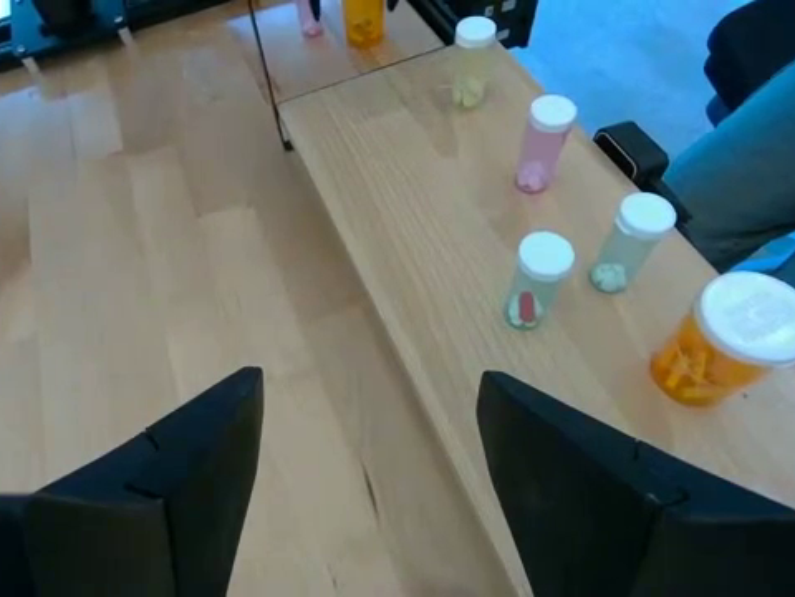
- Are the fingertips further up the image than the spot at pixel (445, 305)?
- no
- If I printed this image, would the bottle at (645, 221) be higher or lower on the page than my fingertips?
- higher
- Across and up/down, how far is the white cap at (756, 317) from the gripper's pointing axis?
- 18cm right, 3cm down
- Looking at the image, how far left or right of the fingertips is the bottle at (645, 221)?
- 15cm right
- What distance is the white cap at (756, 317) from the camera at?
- 23cm
